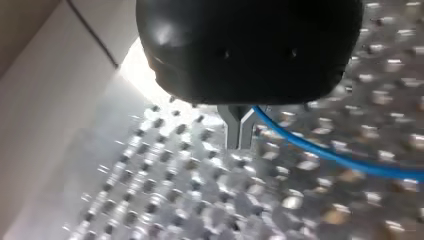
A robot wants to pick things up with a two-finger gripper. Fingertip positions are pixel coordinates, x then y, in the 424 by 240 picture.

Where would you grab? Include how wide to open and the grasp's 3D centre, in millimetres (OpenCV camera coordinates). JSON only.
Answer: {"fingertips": [[265, 174], [306, 101]], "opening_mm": 43, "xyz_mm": [35, 4, 150]}

